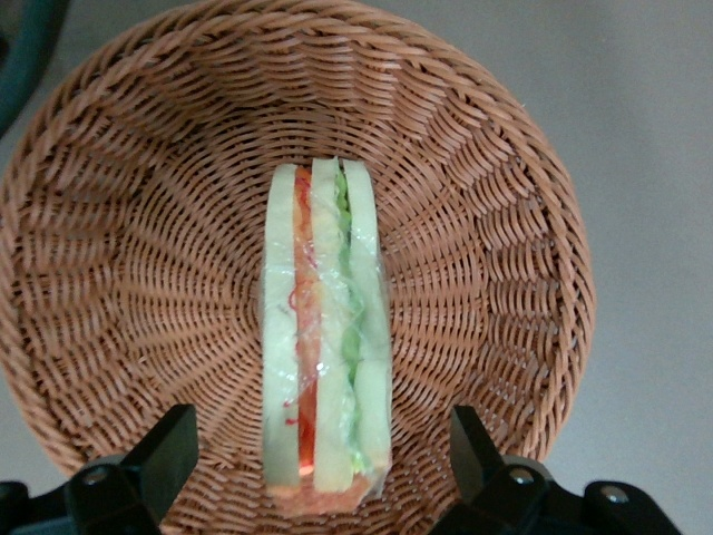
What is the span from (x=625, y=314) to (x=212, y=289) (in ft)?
0.81

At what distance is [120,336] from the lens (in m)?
0.25

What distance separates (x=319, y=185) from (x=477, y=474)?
0.420 feet

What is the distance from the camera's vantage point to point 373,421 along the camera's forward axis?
0.16m

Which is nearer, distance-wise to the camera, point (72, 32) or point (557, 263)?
point (557, 263)

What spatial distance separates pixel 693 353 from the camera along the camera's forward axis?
265mm

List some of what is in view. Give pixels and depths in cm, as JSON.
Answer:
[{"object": "sandwich", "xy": [325, 383], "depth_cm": 15.4}, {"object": "basket", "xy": [134, 279], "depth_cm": 24.8}]

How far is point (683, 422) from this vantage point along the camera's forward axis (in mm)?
274

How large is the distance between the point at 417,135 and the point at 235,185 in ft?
0.34

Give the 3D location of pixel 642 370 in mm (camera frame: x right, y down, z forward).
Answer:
(176, 61, 268)

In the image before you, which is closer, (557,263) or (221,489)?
(557,263)

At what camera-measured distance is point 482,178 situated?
0.22 m

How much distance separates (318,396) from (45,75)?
0.783 feet

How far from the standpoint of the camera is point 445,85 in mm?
193

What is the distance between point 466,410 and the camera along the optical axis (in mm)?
140

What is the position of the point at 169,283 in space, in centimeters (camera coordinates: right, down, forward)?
(-10.9, 0.6, 24.9)

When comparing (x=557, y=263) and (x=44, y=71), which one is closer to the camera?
(x=557, y=263)

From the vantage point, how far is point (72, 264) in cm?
23.1
